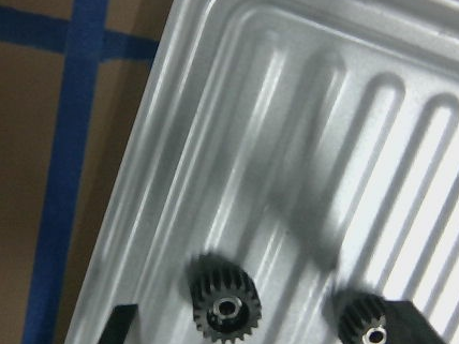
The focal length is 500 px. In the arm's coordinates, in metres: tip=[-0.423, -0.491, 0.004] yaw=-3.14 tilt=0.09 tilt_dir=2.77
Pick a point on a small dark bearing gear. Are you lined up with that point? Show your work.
Small dark bearing gear: pixel (364, 319)
Where the gripper would land: (260, 321)
Gap right in the image ≈ 0.034 m
Gap up in the image ≈ 0.000 m
Image right, in the arm's axes = (cos(yaw), sin(yaw)) = (cos(-3.14), sin(-3.14)) = (-1.000, -0.002)
Image up, in the arm's axes = (-sin(yaw), cos(yaw)) = (0.002, -1.000)
Move = gap right × image right + gap up × image up = 0.034 × (-1.000, -0.002) + 0.000 × (0.002, -1.000) = (-0.034, 0.000) m
Goal = tip + move = (-0.423, -0.491) + (-0.034, 0.000) = (-0.457, -0.491) m
Distance to move = √((-0.034)² + 0.000²) = 0.034 m
Lined up (within 0.02 m)? 0.034 ≥ 0.02, so no
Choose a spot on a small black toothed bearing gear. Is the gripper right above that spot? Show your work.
Small black toothed bearing gear: pixel (225, 298)
Where the gripper would land: (260, 321)
Gap right in the image ≈ -0.011 m
Gap up in the image ≈ 0.010 m
Image right, in the arm's axes = (cos(yaw), sin(yaw)) = (cos(-3.14), sin(-3.14)) = (-1.000, -0.002)
Image up, in the arm's axes = (-sin(yaw), cos(yaw)) = (0.002, -1.000)
Move = gap right × image right + gap up × image up = -0.011 × (-1.000, -0.002) + 0.010 × (0.002, -1.000) = (0.011, -0.010) m
Goal = tip + move = (-0.423, -0.491) + (0.011, -0.010) = (-0.412, -0.501) m
Distance to move = √(0.011² + (-0.010)²) = 0.015 m
Lined up (within 0.02 m)? 0.015 < 0.02, so yes
